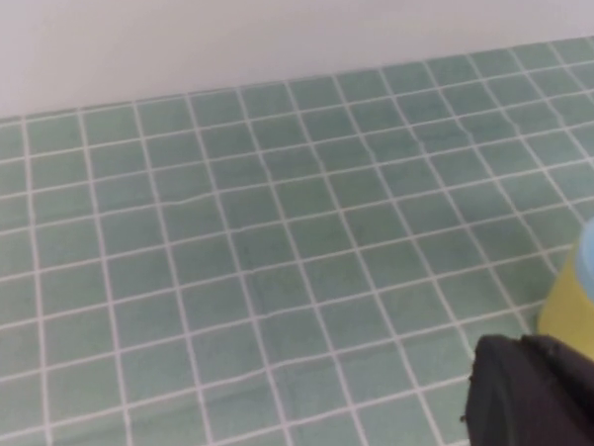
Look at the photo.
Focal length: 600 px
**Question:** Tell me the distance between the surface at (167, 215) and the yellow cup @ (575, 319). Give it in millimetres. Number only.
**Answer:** 286

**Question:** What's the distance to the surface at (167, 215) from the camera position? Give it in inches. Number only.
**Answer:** 17.8

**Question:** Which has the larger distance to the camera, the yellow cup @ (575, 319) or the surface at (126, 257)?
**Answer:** surface at (126, 257)

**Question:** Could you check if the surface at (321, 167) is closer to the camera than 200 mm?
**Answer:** No.

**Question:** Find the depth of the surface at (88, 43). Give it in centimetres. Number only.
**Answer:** 46.6

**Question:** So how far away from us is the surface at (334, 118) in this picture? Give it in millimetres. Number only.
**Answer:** 527

